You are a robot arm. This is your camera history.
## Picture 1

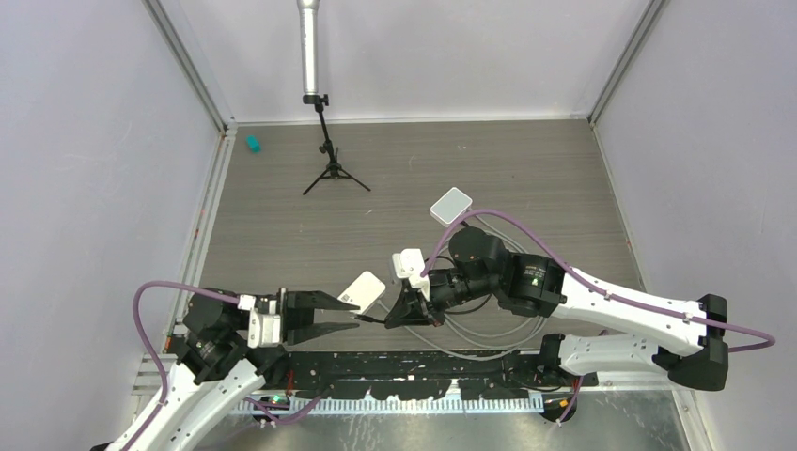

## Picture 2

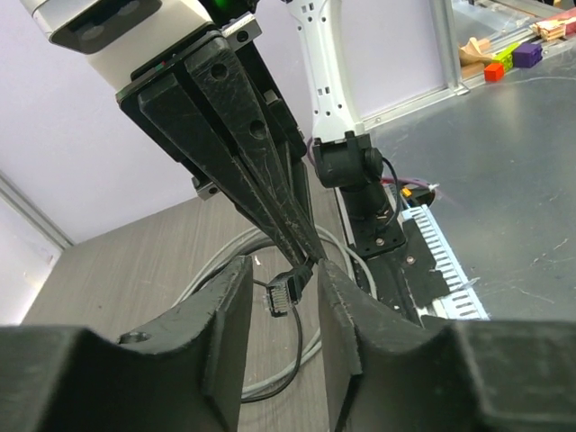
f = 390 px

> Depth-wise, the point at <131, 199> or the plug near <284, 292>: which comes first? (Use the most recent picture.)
The plug near <284, 292>
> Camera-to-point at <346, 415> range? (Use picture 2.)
Approximately 71 millimetres
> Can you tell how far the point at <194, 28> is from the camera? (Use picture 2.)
Approximately 180 millimetres
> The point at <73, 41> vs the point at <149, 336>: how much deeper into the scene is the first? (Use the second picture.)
Approximately 80 millimetres
